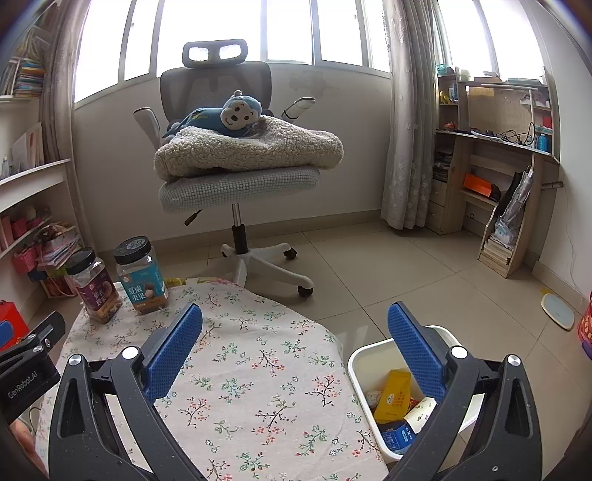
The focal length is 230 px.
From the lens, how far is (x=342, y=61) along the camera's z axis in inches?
43.37

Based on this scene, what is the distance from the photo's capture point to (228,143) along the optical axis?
20.11 inches

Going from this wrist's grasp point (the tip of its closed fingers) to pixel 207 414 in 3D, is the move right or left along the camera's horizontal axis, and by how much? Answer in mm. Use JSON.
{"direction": "left", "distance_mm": 131}

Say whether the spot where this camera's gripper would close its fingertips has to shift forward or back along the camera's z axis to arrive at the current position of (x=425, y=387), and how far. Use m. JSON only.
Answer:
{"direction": "back", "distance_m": 0.063}

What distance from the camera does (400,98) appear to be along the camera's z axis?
1.029 metres

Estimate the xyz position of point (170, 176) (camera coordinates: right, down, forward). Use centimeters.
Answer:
(-32.6, -17.1, 51.2)

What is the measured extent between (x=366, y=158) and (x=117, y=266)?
146.0 cm

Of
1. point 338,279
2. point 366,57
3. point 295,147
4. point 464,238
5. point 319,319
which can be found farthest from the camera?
point 464,238

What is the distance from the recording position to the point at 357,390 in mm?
279

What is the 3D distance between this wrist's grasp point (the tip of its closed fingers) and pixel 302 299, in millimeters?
771

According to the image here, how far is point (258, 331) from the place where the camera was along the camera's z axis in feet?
1.313

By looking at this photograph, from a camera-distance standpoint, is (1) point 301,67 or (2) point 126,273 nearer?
(2) point 126,273

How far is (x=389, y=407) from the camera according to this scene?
14.22 inches

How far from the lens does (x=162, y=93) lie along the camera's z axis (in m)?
0.671

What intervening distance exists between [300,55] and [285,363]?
1.511m

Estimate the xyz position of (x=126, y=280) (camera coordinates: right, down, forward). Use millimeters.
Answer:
(-356, 81, 378)

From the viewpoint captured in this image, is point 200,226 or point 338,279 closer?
point 338,279

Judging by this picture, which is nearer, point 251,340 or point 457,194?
point 251,340

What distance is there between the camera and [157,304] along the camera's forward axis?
43.6 cm

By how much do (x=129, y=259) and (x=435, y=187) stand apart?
1618mm

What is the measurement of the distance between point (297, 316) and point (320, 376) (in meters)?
0.177

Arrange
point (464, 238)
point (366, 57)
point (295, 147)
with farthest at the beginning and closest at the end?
point (464, 238) → point (366, 57) → point (295, 147)

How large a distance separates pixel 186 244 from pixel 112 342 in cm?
101.3

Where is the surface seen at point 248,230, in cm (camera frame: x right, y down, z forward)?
(-29.3, -7.2, 137.3)

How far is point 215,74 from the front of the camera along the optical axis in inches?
31.10

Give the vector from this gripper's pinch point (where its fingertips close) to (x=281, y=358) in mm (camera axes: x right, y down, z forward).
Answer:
(-27, 158, 217)

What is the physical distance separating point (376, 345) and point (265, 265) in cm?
58.9
